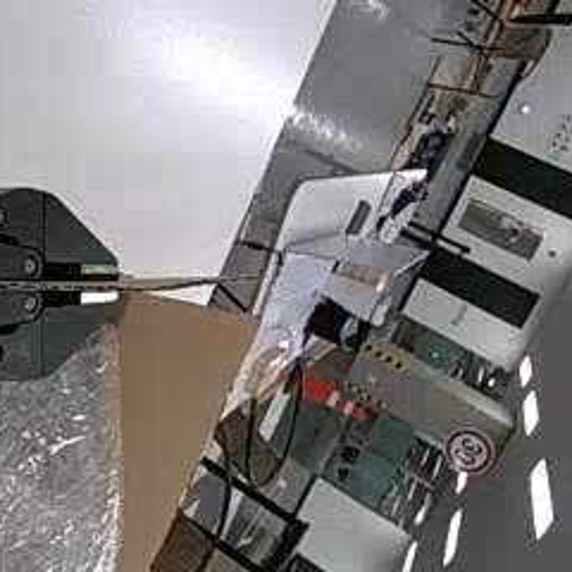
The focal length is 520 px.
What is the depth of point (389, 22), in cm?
296.4
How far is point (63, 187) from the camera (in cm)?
32.6
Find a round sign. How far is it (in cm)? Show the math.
Position in the image: (470, 446)
Edge pixels: (444, 451), (494, 451)
Size in the image = 494 − 444 = 50 px
Real size ≈ 45.5 cm
Depth = focal length × real size / size in the image = 520 × 45.5 / 50 = 473.2 cm
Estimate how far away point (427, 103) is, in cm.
441.0
